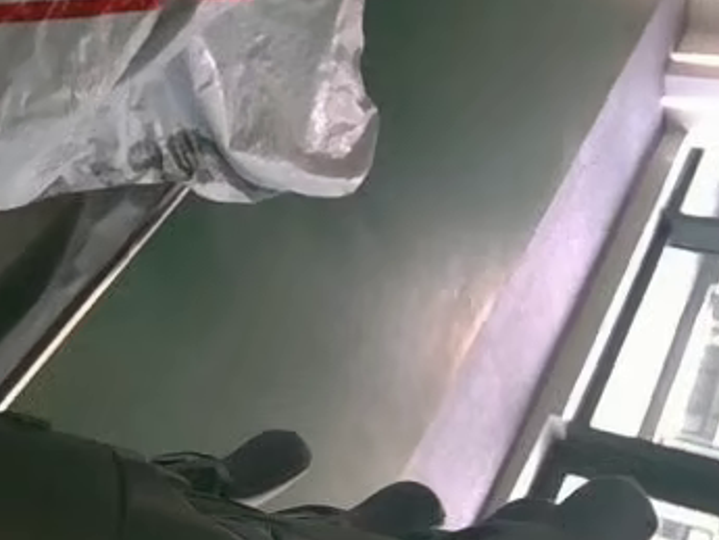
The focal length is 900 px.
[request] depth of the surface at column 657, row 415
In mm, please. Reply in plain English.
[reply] From where the picture was taken, the surface at column 657, row 415 is about 2860 mm away.
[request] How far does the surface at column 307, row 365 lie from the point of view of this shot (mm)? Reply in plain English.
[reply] The camera's distance to the surface at column 307, row 365 comes out to 550 mm.
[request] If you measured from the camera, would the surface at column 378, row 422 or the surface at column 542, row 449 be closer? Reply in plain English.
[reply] Looking at the surface at column 378, row 422 and the surface at column 542, row 449, the camera sits closer to the surface at column 378, row 422.
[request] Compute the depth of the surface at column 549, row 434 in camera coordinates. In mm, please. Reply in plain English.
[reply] The distance from the camera to the surface at column 549, row 434 is 2708 mm.
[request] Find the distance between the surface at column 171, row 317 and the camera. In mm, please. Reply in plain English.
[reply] The estimated depth of the surface at column 171, row 317 from the camera is 443 mm.
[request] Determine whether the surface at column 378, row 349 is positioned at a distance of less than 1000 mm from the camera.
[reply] yep
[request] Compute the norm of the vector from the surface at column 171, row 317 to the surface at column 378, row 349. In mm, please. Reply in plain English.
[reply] The distance separating the surface at column 171, row 317 and the surface at column 378, row 349 is roughly 211 mm.
